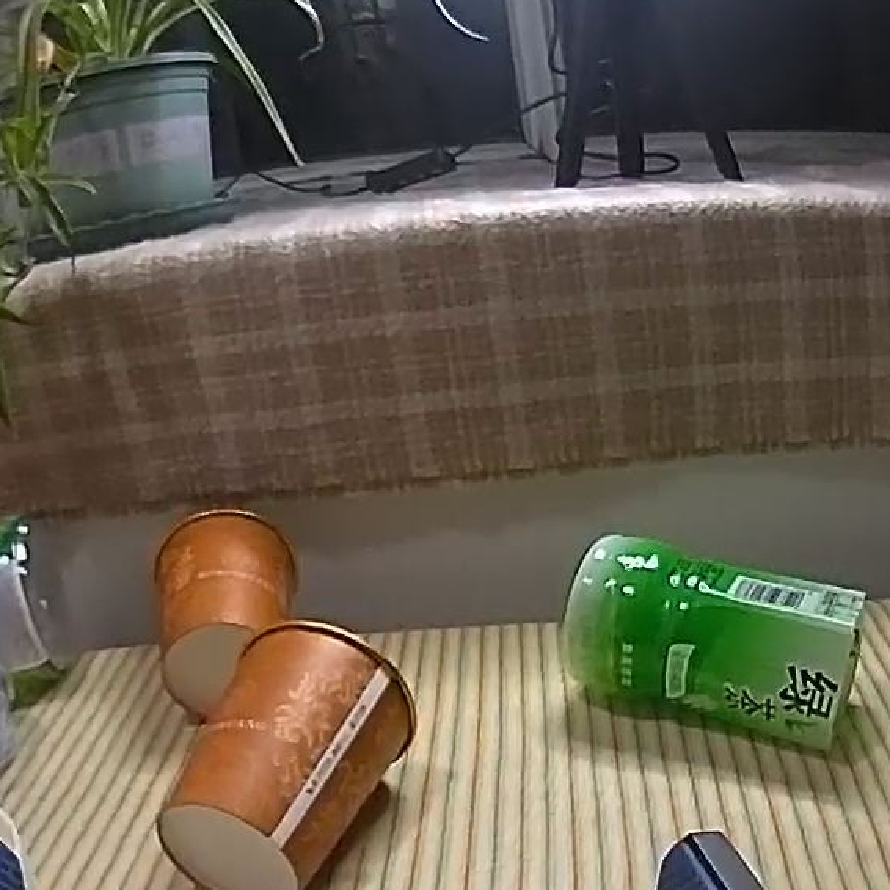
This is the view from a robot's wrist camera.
Q: Is the green bottle more than 4 inches in width?
1) No
2) Yes
A: 1
